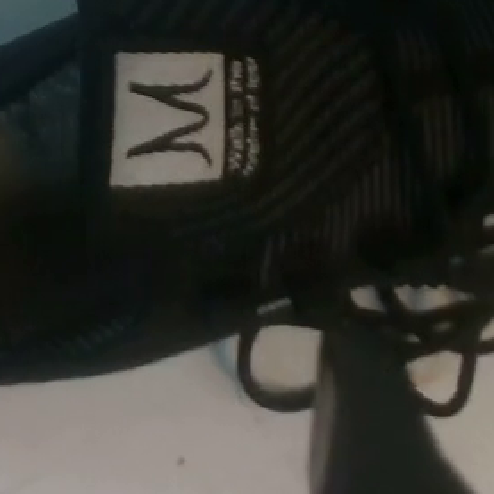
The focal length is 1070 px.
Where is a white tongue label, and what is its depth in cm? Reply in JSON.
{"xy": [172, 138], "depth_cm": 22.1}
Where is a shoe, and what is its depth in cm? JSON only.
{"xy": [430, 93], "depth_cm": 24.5}
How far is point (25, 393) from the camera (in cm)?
30.3
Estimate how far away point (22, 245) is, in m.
0.257
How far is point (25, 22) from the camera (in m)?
0.309
